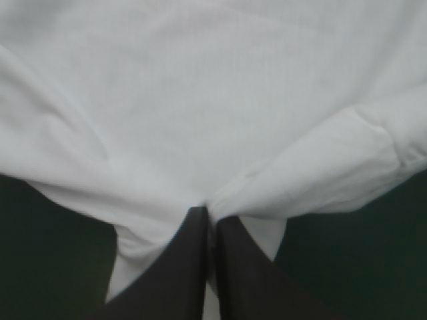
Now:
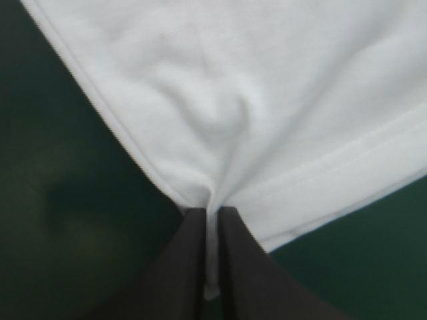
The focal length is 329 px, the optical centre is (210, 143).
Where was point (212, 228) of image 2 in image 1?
moved
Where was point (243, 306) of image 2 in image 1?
on the gripper
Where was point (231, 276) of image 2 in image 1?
on the gripper
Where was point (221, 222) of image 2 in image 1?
on the gripper
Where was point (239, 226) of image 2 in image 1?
on the gripper
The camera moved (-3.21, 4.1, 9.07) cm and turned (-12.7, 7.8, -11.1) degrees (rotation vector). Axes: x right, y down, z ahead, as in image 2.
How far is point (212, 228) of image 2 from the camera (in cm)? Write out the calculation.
In image 1: it moved, so can't triangulate
Depth ≈ 10.7 cm
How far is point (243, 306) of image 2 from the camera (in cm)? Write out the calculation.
In image 1: it moves with the camera, so can't triangulate
Depth ≈ 6.2 cm
